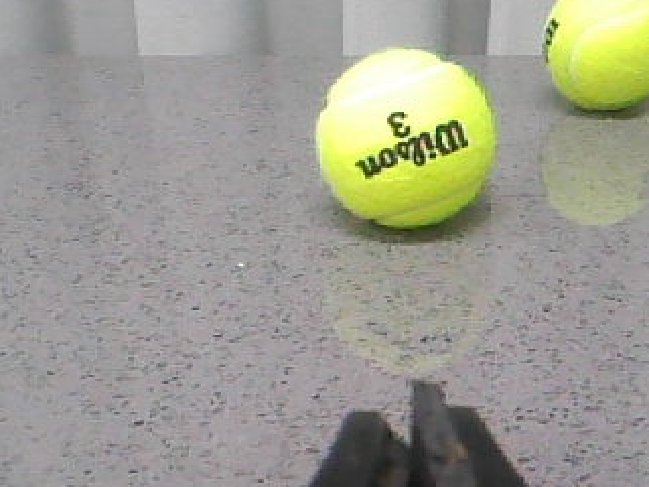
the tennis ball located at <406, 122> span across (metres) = 0.07
